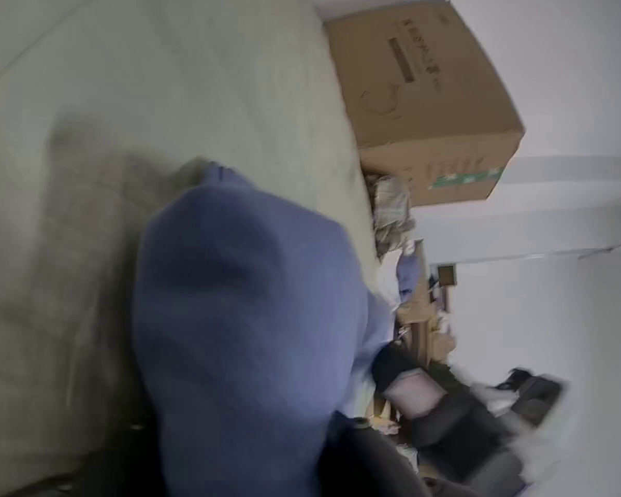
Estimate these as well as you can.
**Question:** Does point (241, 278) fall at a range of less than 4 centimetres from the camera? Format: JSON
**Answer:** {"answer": false}

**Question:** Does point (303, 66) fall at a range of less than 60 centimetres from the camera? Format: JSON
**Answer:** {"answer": true}

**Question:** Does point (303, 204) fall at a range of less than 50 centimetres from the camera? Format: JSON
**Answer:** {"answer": true}

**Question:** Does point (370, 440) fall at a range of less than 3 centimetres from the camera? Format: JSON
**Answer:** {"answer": false}

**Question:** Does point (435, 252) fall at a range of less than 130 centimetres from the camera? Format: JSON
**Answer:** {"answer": false}

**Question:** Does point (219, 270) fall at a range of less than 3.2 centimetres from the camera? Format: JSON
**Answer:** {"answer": false}

